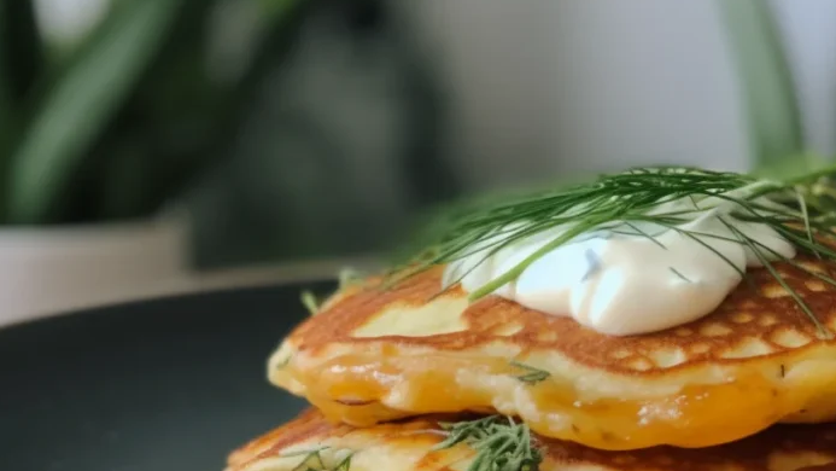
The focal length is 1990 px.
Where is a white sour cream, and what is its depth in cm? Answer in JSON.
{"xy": [626, 274], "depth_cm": 25.3}
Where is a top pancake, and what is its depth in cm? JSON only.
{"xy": [676, 364], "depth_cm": 24.8}
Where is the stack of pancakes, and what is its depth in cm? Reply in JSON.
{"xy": [654, 451], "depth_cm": 25.5}
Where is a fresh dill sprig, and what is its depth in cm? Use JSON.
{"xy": [679, 214], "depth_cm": 27.1}
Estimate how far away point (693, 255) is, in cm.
26.0
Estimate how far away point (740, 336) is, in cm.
25.2
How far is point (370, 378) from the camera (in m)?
0.26
